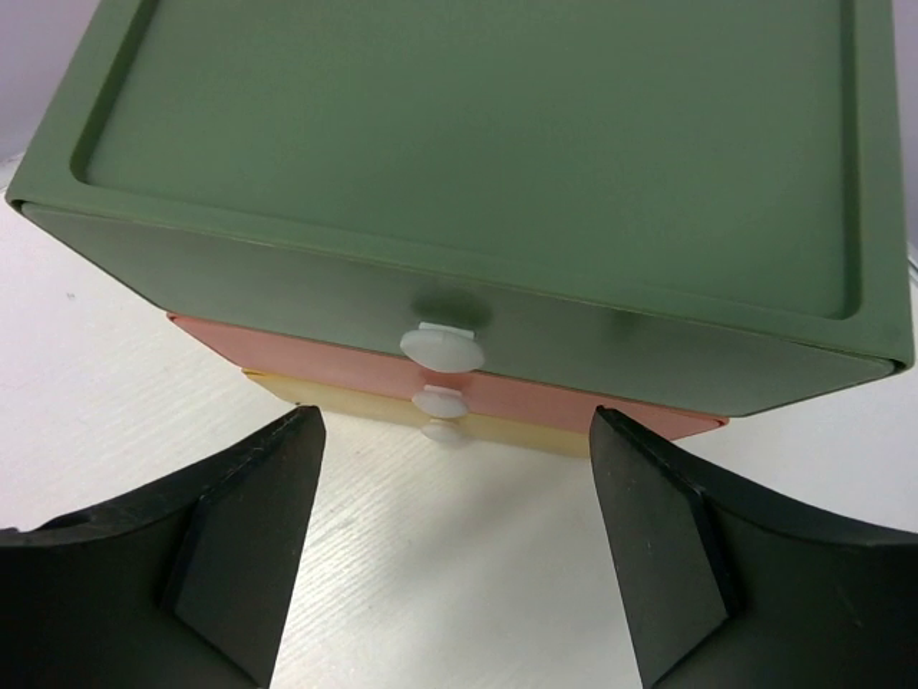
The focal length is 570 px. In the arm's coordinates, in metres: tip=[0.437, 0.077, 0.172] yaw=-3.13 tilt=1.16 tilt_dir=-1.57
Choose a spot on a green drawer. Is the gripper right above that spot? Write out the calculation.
Green drawer: pixel (646, 193)
Where the gripper would land: (452, 474)
Offset right in the picture ≈ 0.039 m
Offset up in the picture ≈ 0.041 m
Picture right, in the arm's axes = (cos(yaw), sin(yaw)) = (cos(-3.13), sin(-3.13)) = (-1.000, -0.012)
Picture up, in the arm's axes = (-sin(yaw), cos(yaw)) = (0.012, -1.000)
Move = offset right · picture right + offset up · picture up = 0.039 · (-1.000, -0.012) + 0.041 · (0.012, -1.000) = (-0.039, -0.041) m
Target = tip + move = (0.437, 0.077) + (-0.039, -0.041) = (0.398, 0.036) m
Distance to move = √((-0.039)² + (-0.041)²) = 0.057 m
Lined up (within 0.02 m)? 0.057 ≥ 0.02, so no
